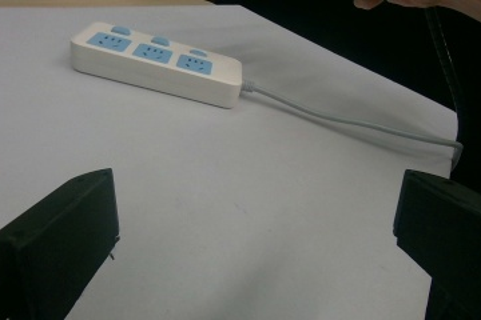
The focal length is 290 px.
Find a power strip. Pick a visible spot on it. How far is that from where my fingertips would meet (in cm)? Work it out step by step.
Where the fingertips would meet: pixel (253, 179), depth ≈ 11.4 cm
Power strip: pixel (155, 63), depth ≈ 27.3 cm
Ahead = object depth - fingertip depth = 27.3 - 11.4 = 15.9 cm
Right of the fingertips ≈ -7.8 cm
Down from the fingertips ≈ -9.9 cm
Straight-line distance = √(ahead² + right² + down²) = √(15.9² + (-7.8)² + (-9.9)²) = 20.3 cm
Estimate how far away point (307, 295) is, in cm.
17.2
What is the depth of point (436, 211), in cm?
7.2
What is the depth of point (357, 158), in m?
0.300
